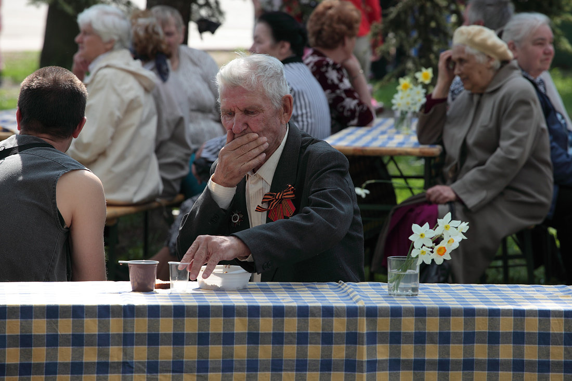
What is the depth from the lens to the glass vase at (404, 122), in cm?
1085.2
